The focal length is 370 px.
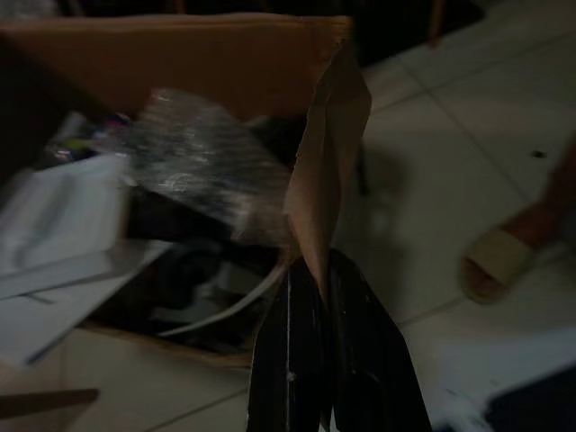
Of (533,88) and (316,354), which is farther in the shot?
(533,88)

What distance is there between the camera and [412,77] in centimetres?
92.9

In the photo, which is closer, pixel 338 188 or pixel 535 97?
pixel 338 188

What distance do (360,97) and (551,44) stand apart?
104.2 centimetres

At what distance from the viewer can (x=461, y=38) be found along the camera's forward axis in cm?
96.3

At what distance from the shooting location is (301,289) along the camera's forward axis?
0.082 m

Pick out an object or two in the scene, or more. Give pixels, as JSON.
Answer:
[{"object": "thin brown paper scrap", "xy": [328, 171]}]

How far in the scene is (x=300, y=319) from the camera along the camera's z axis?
0.243ft

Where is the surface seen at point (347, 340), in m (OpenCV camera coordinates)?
(0.011, 0.024, 0.069)

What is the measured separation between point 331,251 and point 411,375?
0.114 feet

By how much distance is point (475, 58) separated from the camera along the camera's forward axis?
35.85 inches

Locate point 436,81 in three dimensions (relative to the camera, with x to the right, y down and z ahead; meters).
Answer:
(0.371, -0.326, 0.905)

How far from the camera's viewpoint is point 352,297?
0.254 ft

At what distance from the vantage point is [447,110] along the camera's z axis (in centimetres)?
86.7

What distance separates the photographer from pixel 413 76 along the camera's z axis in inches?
36.65

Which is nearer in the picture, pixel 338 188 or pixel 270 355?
pixel 270 355

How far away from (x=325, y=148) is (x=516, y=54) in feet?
3.380

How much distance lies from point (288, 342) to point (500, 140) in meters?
0.915
